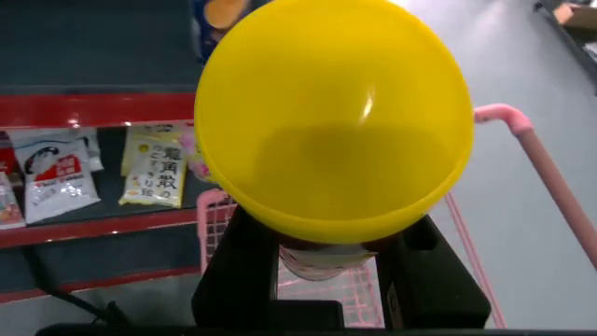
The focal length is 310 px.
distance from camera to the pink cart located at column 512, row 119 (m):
0.6
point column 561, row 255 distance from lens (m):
1.6
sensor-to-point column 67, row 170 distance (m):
0.7
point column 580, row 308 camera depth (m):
1.5
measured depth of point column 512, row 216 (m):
1.6
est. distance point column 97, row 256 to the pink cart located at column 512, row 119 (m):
1.2
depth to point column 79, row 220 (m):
0.7
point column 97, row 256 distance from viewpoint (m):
1.0
